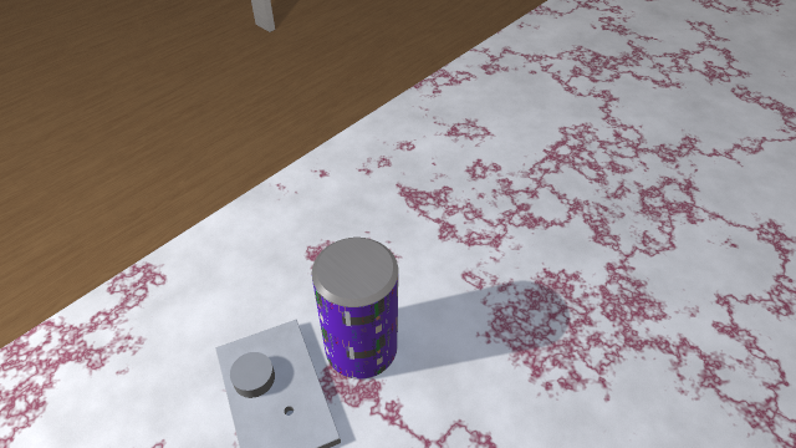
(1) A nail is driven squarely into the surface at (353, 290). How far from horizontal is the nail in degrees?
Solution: 90 degrees.
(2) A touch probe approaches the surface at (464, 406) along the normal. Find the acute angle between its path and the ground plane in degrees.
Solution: 90 degrees.
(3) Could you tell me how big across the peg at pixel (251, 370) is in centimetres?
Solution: 4cm.
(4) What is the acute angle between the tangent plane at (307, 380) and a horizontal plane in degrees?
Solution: 0 degrees.
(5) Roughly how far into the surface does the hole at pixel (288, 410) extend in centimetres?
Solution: 1cm.
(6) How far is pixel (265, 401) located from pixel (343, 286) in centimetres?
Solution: 14cm.
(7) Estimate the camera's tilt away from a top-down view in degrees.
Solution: 42 degrees.
